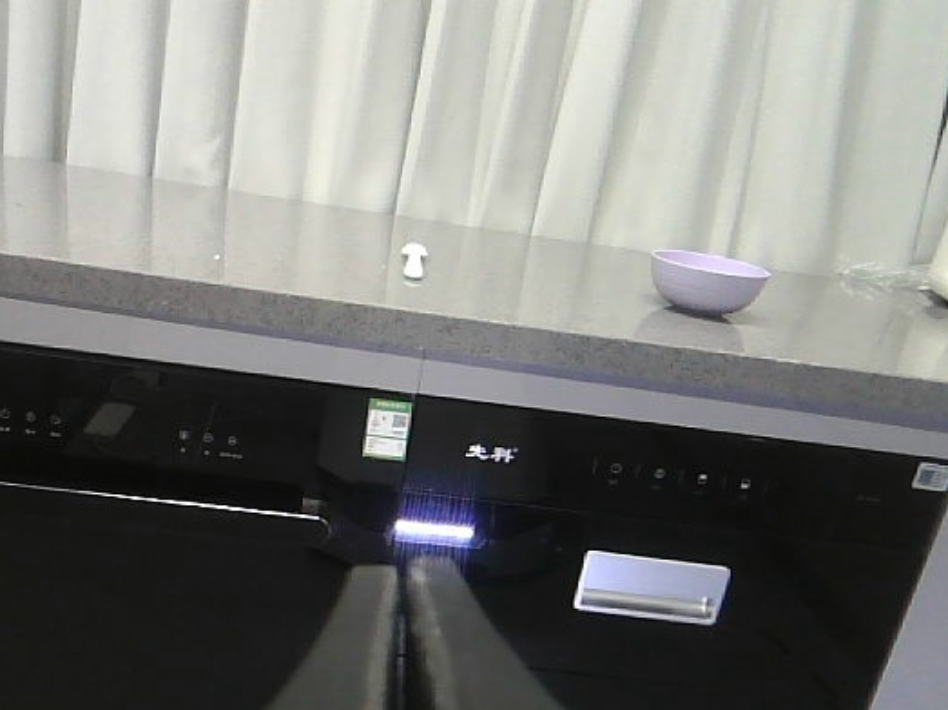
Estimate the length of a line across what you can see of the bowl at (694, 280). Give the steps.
Real size ≈ 11.5 cm
Endpoints: (651, 270), (757, 296)
Size in the image = √((757 - 651)² + (296 - 270)²) = 109 px
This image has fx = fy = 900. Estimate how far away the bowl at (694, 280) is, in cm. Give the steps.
Distance = focal length · real size / size in the image = 900 · 11.5 / 109 = 95.0 cm
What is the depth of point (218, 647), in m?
1.00
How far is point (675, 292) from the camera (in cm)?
100.6
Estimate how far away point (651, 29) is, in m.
1.41
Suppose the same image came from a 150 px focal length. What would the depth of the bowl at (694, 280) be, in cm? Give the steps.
Distance = focal length · real size / size in the image = 150 · 11.5 / 109 = 15.8 cm
